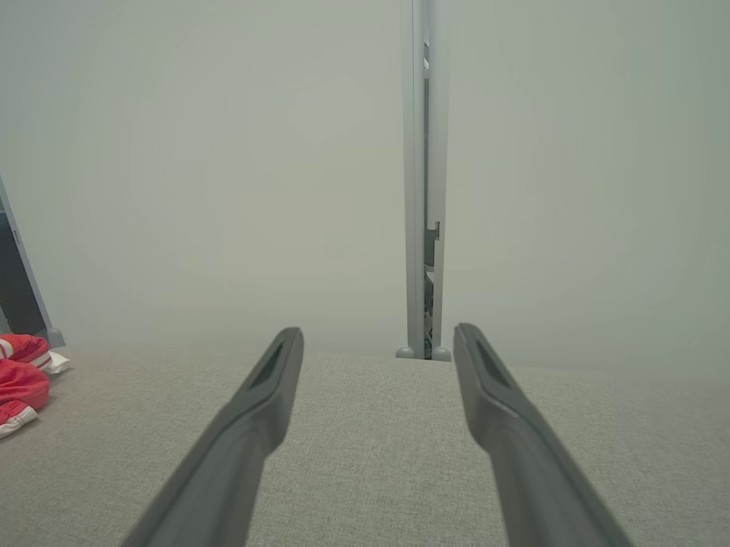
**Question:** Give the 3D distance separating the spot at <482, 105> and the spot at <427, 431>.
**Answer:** 52.5 centimeters.

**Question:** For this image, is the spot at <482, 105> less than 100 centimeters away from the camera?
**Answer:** Yes.

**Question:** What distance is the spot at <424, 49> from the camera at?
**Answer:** 62.6 centimeters.

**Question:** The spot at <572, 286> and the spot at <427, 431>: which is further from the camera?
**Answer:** The spot at <572, 286>.

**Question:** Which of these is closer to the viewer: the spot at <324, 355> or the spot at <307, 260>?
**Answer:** The spot at <324, 355>.

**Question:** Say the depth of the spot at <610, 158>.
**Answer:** 58.9 centimeters.

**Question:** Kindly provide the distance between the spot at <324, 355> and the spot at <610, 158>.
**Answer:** 53.5 centimeters.

